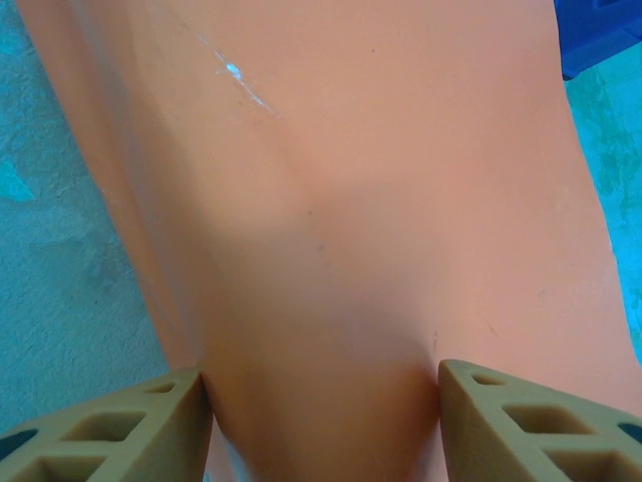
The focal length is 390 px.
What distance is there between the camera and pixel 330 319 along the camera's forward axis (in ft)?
0.282

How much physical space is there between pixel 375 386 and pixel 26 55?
0.127m

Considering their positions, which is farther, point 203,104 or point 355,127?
point 355,127

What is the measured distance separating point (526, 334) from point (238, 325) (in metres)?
0.101

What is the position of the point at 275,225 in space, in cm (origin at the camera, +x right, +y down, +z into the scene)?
(-0.9, -0.3, 8.3)

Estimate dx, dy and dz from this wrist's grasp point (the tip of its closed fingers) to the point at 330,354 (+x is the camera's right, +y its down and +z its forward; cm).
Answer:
(0.2, -0.9, -0.9)

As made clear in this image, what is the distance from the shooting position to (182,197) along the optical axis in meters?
0.079

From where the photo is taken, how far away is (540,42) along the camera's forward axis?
0.152m

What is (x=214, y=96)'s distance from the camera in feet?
0.266

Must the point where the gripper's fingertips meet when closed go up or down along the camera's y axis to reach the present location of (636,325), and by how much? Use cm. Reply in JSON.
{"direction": "down", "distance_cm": 4.6}

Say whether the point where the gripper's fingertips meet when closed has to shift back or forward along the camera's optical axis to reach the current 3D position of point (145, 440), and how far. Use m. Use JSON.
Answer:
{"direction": "back", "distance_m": 0.031}

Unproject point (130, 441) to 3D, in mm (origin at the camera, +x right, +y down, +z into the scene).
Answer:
(-30, 32, 62)

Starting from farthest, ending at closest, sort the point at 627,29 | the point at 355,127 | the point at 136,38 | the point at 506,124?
the point at 627,29 > the point at 506,124 > the point at 355,127 > the point at 136,38

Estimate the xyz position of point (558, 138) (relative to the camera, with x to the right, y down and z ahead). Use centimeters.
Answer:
(9.7, -4.0, 15.6)

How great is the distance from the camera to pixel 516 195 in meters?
0.139

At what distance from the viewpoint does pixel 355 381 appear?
87 millimetres

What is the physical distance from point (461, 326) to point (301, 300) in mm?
56

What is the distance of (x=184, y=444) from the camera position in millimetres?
77

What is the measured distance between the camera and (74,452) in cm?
5.9

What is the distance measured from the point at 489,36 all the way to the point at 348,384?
12.7 cm

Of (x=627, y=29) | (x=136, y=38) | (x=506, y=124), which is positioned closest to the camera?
(x=136, y=38)

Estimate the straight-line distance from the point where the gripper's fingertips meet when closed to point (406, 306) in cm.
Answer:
2.8

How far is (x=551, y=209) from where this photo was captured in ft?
0.488

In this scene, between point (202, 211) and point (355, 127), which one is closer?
point (202, 211)

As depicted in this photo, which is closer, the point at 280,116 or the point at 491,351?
the point at 280,116

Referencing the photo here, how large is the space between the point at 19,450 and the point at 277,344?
4.5 centimetres

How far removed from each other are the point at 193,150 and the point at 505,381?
7.8 cm
